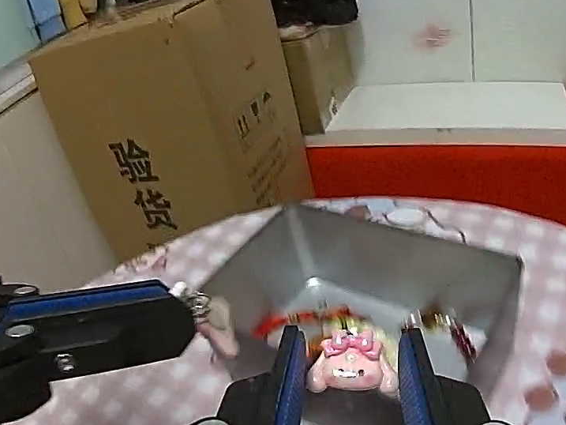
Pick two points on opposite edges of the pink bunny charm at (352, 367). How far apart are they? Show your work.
Real size ≈ 1.5 cm
Edge pixels: (352, 389), (354, 333)
Size in the image = √((354 − 352)² + (389 − 333)²) = 56 px
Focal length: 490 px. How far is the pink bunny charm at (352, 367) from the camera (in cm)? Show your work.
Depth = focal length × real size ÷ size in the image = 490 × 1.5 ÷ 56 = 13.1 cm
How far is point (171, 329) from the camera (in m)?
0.124
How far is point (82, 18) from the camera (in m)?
0.970
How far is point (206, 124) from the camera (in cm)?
80.2
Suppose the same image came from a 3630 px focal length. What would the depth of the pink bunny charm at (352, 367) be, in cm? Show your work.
Depth = focal length × real size ÷ size in the image = 3630 × 1.5 ÷ 56 = 97.2 cm
